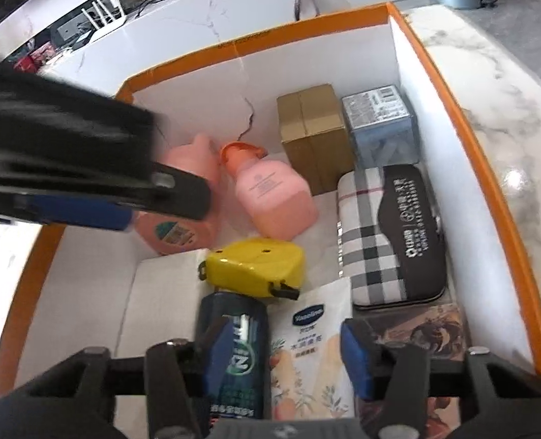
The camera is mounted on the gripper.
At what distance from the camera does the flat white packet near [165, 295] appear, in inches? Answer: 9.0 inches
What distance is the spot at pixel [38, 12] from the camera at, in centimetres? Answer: 149.8 centimetres
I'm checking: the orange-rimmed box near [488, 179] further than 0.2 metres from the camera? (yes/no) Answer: no
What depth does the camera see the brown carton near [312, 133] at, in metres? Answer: 0.231 metres
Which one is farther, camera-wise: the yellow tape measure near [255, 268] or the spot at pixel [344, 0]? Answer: the spot at pixel [344, 0]
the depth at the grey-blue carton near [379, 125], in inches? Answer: 9.1 inches
